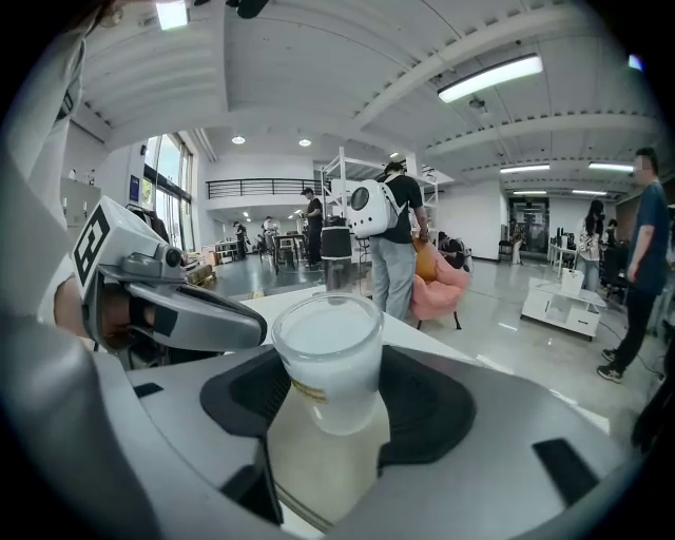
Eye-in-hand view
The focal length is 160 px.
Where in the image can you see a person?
(400, 265)
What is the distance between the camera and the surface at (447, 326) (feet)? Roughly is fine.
approx. 5 ft
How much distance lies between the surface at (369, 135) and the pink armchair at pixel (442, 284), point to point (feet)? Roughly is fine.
approx. 9 ft
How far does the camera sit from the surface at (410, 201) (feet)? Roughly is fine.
approx. 4 ft
